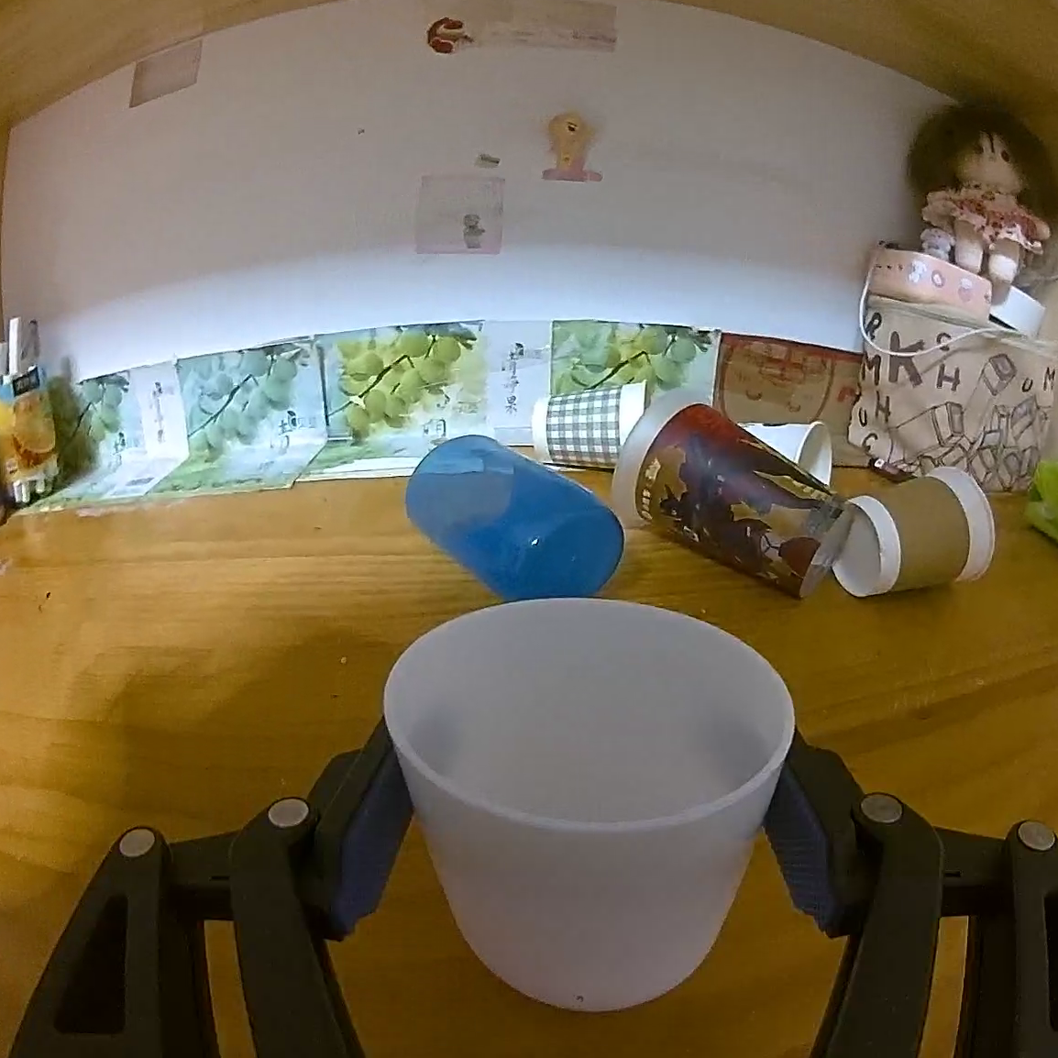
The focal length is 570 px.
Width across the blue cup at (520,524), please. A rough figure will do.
about 6 centimetres
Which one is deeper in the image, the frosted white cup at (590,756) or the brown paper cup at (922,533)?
the brown paper cup
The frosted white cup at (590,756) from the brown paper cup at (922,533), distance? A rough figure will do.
about 24 centimetres
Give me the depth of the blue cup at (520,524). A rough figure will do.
about 24 centimetres
